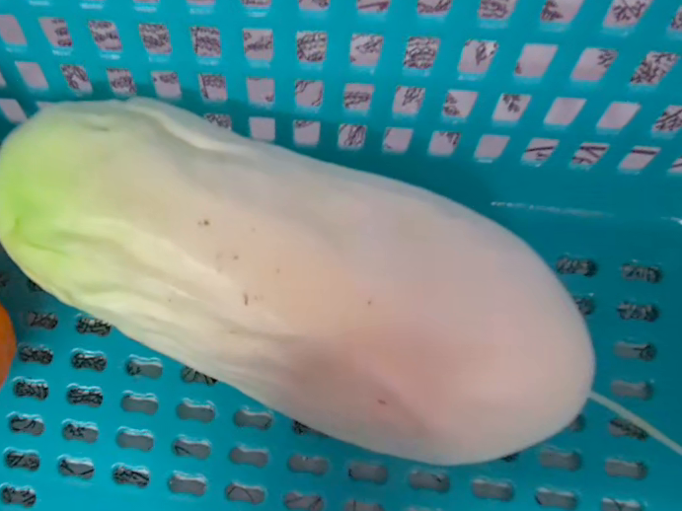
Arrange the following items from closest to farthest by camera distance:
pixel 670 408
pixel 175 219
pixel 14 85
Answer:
pixel 175 219 → pixel 14 85 → pixel 670 408

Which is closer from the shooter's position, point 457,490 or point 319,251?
point 319,251

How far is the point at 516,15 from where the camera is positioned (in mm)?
134

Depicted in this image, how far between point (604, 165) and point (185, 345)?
10.5 centimetres

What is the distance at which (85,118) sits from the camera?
0.135m

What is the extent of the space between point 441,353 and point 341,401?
2.1cm

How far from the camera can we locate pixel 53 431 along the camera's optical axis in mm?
165

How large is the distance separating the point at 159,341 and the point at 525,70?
9.0cm

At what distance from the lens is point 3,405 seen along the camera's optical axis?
166 millimetres

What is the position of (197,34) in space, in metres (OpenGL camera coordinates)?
(-0.030, 0.042, -0.139)

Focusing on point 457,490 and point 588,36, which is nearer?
point 588,36

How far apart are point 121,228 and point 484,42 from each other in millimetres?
77

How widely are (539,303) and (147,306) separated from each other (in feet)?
0.253

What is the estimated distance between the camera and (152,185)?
0.130 metres

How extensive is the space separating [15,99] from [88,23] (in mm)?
36

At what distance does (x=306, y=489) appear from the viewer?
168mm

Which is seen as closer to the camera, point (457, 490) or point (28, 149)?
point (28, 149)

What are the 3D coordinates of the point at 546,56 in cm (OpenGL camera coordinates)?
(3.7, 3.4, -14.3)

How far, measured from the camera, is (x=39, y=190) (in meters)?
0.131

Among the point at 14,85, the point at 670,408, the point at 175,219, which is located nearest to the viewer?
the point at 175,219

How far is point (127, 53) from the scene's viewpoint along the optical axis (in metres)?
0.144

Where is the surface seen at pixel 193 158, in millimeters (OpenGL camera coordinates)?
(-31, 18, -135)

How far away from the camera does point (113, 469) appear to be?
0.540 feet
